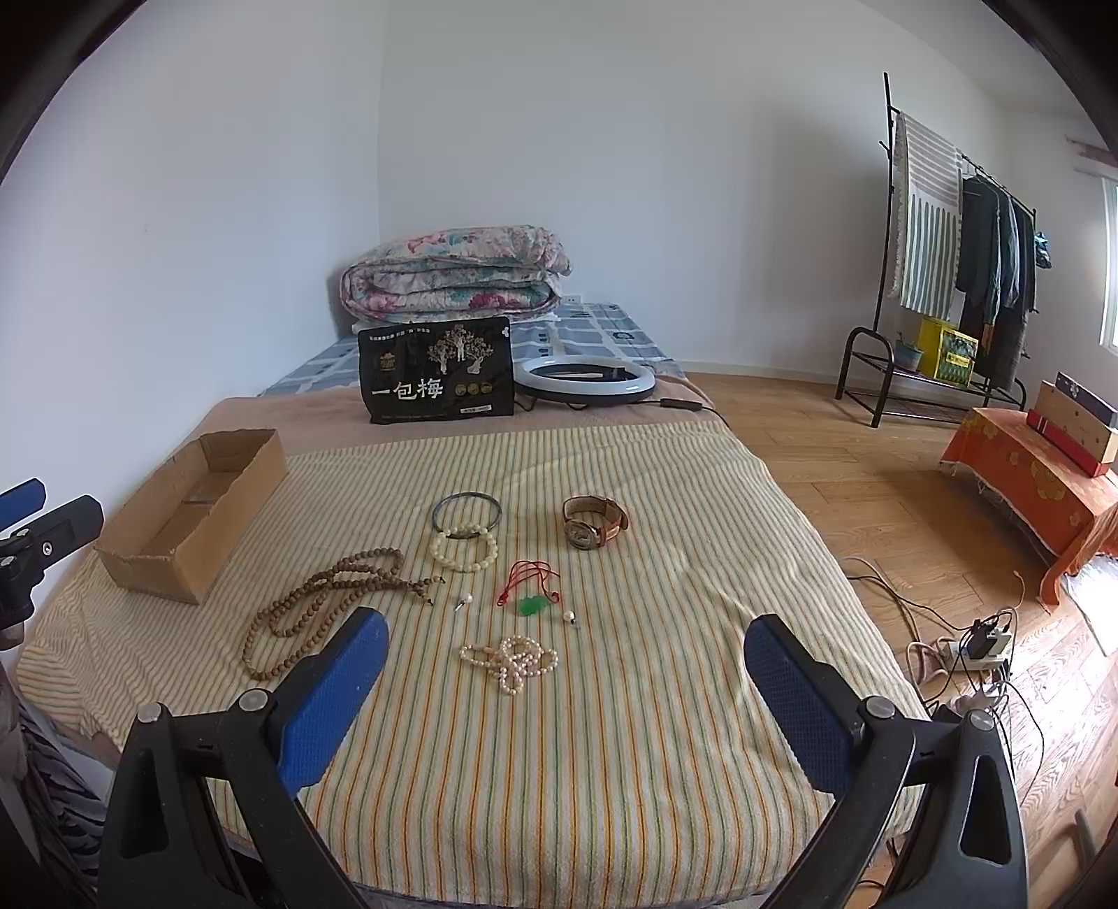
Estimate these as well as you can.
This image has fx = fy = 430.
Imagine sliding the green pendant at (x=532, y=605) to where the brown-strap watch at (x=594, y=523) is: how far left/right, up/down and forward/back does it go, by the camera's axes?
Right by 0.06 m, up by 0.06 m, forward by 0.09 m.

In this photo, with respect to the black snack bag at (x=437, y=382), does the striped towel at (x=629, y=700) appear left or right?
Right.

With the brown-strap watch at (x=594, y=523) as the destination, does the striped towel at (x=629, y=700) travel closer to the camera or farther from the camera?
Farther.

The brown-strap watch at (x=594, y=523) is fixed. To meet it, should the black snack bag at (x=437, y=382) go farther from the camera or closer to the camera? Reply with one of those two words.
Closer.

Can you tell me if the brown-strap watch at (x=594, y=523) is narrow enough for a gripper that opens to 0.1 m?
Yes.

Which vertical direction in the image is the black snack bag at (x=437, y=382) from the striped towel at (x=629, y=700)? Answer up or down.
Up.

